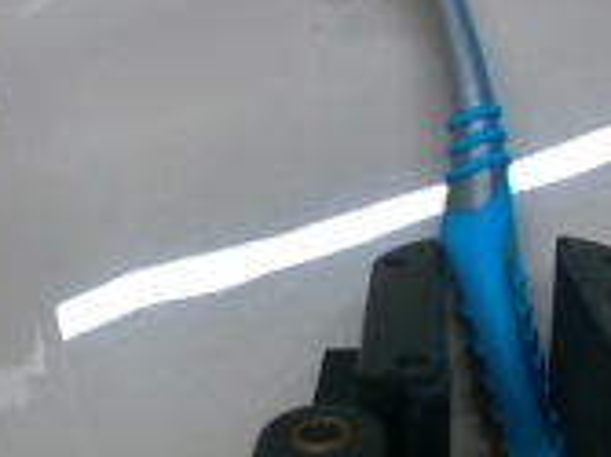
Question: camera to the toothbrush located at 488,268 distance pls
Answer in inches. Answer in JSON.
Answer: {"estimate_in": 3.7}

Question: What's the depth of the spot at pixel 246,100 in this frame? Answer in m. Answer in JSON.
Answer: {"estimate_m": 0.126}

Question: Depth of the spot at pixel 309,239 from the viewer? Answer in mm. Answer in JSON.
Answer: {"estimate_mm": 120}

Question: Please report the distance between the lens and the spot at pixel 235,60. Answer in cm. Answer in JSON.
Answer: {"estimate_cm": 12.7}

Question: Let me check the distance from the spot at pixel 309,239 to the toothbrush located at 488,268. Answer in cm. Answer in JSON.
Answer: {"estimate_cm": 3.4}

